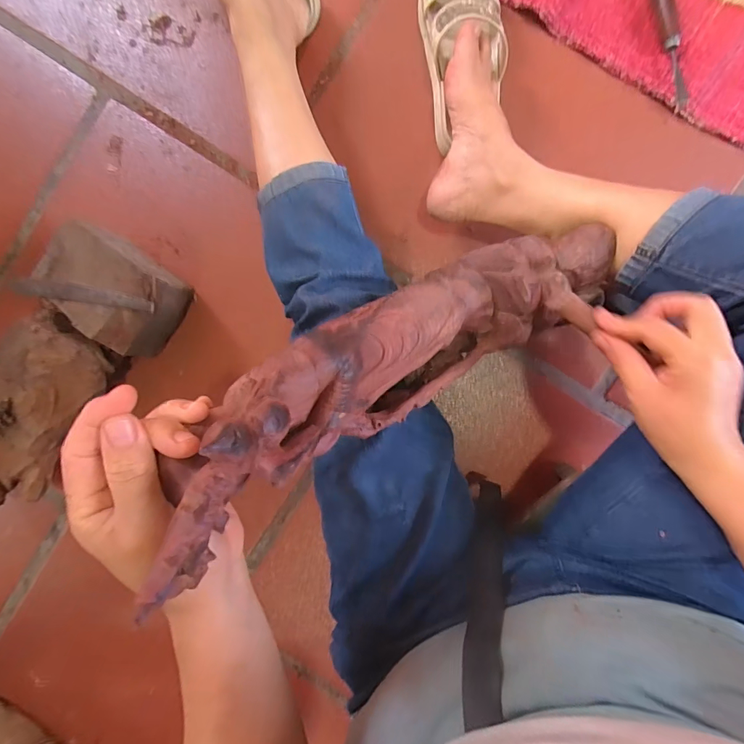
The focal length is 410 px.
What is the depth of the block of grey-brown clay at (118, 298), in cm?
49.4
